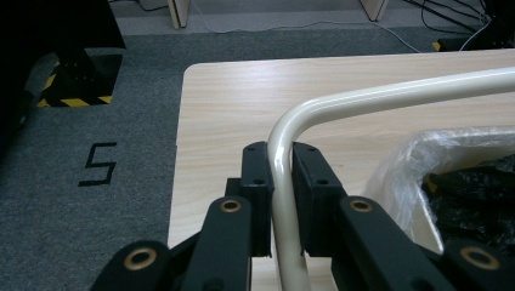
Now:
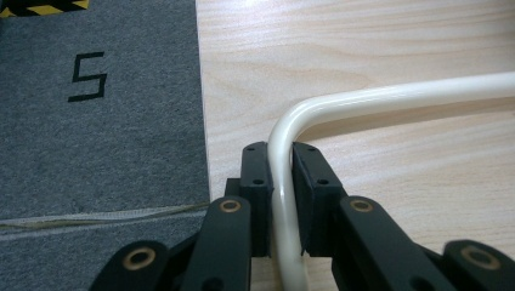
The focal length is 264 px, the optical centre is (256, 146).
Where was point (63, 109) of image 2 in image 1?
[72, 193]
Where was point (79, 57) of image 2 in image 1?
[95, 146]
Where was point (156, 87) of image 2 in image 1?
[156, 178]
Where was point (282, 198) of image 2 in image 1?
moved
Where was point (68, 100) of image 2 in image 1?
[78, 184]
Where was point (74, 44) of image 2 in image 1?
[93, 134]
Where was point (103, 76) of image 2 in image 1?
[112, 165]
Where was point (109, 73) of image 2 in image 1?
[118, 162]
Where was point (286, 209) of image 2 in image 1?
moved
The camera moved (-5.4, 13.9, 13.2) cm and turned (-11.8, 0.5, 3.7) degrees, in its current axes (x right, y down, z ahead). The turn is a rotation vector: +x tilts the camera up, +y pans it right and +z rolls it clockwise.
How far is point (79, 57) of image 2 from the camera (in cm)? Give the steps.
Same point in image 1: (95, 146)
Lens distortion: small
Corrected for the turn = (95, 146) rotated by (11.8, -0.5, -3.7) degrees = (88, 102)
Disparity in y = 102 - 57 = 45 px
Pixels from centre = 102 - 146 = -44 px
Depth = (focal length * move down - pixels from centre * move ahead) / disparity = (264 * 13.9 - (-44) * 13.2) / 45 = (3669.6 - (-580.8)) / 45 = 4250.4 / 45 = 94.5 cm
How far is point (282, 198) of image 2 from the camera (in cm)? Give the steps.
Same point in image 1: it moved, so can't triangulate
Depth by eye ≈ 8.7 cm
